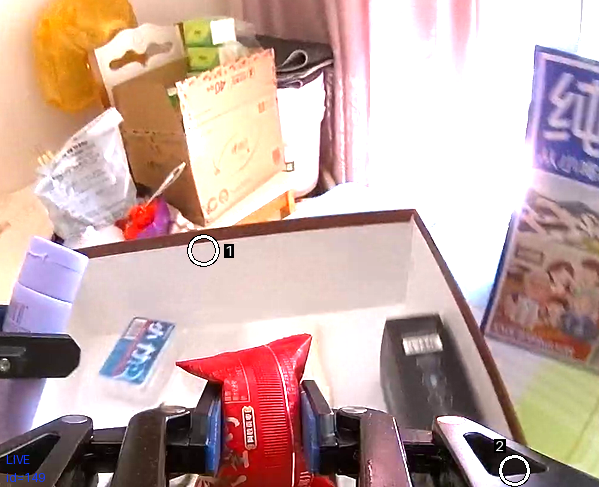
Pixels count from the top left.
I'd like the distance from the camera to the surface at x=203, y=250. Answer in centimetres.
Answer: around 38.9 cm
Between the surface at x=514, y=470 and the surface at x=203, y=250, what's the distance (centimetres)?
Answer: around 34.5 cm
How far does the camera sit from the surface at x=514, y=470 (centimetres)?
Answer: around 7.0 cm
